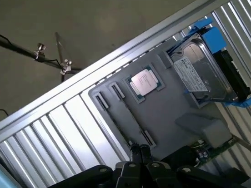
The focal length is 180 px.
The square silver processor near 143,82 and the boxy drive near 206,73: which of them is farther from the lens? square silver processor
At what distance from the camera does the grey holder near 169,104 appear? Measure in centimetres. 36
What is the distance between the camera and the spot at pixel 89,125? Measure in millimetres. 360
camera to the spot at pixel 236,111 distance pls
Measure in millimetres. 371
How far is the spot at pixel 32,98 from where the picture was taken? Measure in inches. 48
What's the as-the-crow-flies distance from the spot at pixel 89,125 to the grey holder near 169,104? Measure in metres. 0.17
